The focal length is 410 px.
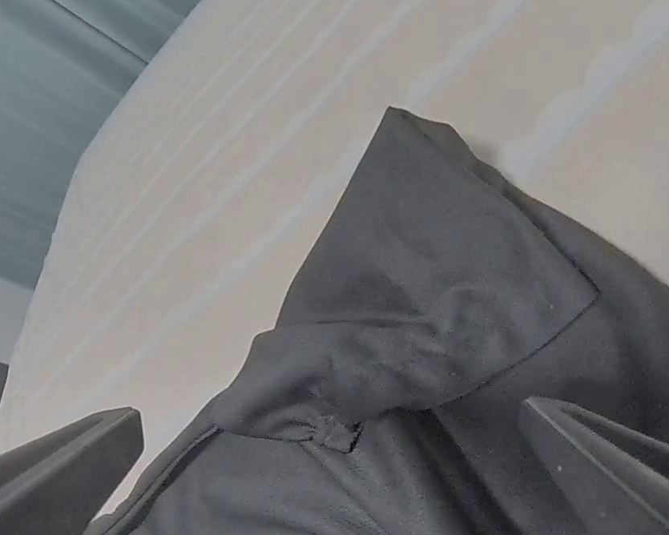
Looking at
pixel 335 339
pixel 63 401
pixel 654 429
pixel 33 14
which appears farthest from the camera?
pixel 33 14

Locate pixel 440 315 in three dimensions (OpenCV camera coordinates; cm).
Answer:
(3.5, 1.7, 13.8)

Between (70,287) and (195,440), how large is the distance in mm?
480

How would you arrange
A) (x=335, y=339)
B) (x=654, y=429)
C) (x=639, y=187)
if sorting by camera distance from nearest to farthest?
1. (x=654, y=429)
2. (x=639, y=187)
3. (x=335, y=339)

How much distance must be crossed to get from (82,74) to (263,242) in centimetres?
139.2

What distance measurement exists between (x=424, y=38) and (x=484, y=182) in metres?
0.122

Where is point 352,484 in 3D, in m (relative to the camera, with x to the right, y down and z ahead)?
(0.007, 0.079, 0.143)

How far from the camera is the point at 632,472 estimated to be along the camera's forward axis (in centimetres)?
5.8

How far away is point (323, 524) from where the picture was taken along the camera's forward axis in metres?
0.145

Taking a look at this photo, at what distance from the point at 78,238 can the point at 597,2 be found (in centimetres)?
77.5

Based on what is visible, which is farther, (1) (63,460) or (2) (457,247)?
(2) (457,247)

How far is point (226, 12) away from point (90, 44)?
2.827 ft

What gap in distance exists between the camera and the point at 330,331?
0.159 meters

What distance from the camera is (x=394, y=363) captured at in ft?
0.465

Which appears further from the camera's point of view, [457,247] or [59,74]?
[59,74]

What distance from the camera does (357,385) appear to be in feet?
0.473

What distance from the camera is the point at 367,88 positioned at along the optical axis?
227mm

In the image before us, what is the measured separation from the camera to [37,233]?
66.83 inches

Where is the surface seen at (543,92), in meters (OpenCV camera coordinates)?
(0.085, -0.067, 0.145)

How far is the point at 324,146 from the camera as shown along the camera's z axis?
235mm

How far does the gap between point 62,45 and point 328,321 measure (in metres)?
1.477

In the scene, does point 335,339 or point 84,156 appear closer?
point 335,339

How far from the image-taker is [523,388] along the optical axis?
11.8cm
